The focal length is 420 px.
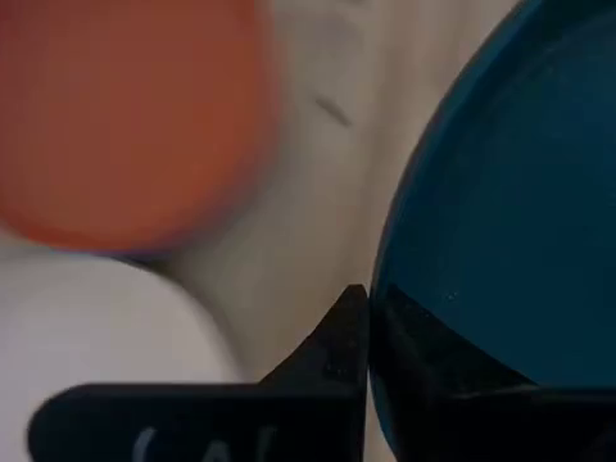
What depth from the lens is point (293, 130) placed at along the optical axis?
1.344ft

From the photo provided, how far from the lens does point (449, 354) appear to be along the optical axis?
0.066m

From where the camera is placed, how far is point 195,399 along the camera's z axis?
0.117 feet

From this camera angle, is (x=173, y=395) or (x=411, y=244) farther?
(x=411, y=244)

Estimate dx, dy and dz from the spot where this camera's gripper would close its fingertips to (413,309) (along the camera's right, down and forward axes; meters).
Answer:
(0.004, -0.003, -0.021)

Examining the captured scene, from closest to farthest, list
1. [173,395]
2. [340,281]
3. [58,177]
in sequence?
[173,395] → [58,177] → [340,281]

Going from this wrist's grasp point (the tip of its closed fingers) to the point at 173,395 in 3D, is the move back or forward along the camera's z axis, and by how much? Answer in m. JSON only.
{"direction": "back", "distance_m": 0.072}

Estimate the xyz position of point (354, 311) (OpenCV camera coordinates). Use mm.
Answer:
(10, 17, 87)

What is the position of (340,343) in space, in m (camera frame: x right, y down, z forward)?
(0.006, 0.019, 0.072)

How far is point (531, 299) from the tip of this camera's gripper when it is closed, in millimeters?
55

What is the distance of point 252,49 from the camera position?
0.953 feet

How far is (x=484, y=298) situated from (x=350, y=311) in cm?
5.6

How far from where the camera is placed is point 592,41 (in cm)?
10.9

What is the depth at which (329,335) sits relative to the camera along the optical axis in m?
0.075

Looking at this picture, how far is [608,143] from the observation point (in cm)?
11.8

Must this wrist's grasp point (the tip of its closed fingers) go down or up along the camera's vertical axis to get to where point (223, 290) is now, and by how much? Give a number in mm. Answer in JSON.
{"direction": "down", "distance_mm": 33}

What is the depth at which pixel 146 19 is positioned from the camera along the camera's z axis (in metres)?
0.293

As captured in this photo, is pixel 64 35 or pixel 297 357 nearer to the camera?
pixel 297 357

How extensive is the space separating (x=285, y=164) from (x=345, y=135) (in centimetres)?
6.7

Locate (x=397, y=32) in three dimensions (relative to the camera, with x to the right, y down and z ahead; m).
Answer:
(0.094, -0.209, 0.433)

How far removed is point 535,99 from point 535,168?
19 mm

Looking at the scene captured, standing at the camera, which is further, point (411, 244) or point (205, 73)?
point (205, 73)

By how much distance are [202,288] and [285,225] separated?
3.68 inches

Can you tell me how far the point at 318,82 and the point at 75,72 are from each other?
21.7cm

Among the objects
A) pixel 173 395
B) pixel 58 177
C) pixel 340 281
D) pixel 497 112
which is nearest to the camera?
pixel 173 395

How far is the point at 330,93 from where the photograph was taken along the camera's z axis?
0.420 m

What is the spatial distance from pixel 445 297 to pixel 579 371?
0.208ft
